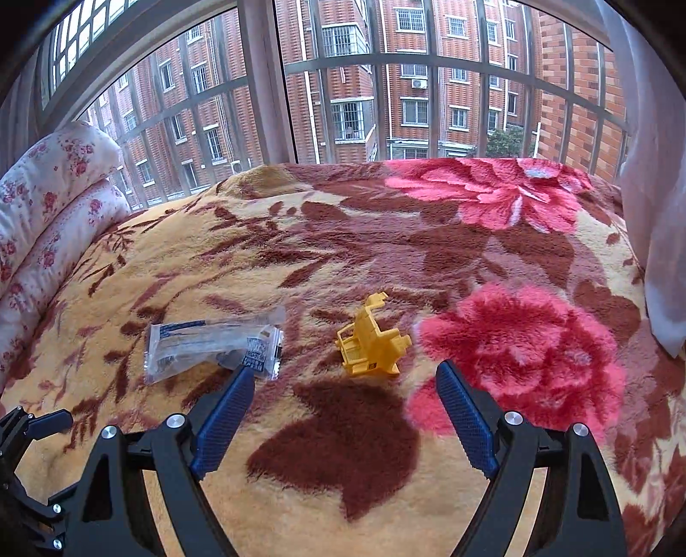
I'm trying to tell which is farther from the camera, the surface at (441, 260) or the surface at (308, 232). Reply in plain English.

The farther one is the surface at (308, 232).

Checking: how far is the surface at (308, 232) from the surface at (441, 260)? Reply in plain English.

I get 149 millimetres.

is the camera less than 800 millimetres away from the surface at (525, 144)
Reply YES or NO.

YES

